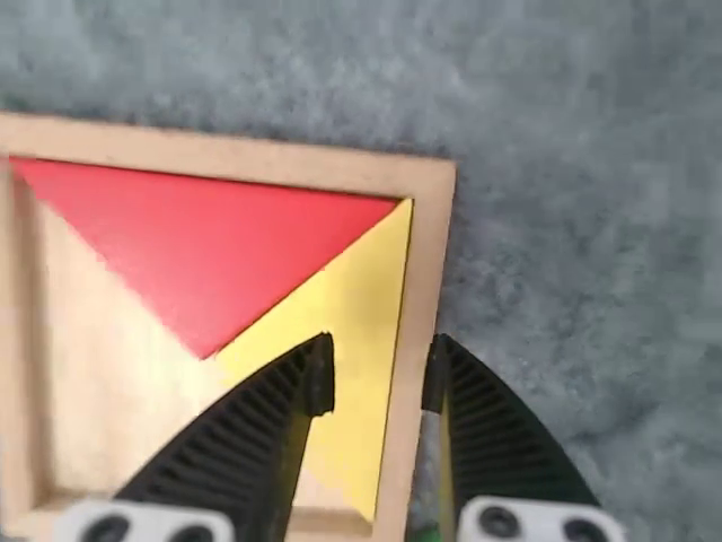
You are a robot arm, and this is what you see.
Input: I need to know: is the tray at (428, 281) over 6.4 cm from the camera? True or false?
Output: True
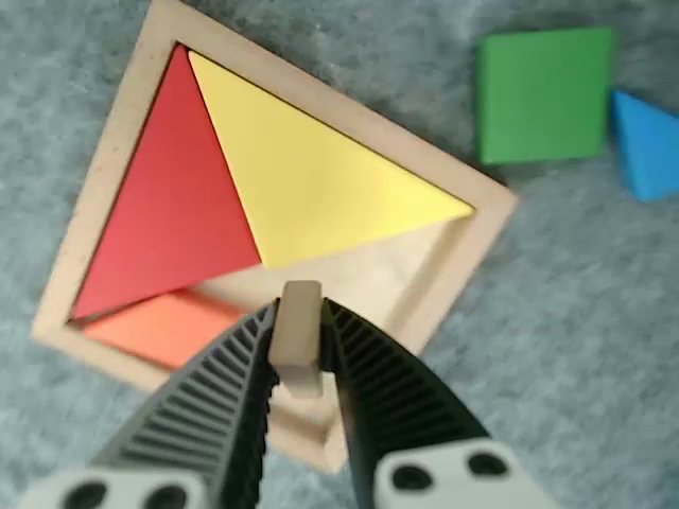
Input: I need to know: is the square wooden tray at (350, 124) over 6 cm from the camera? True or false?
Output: True
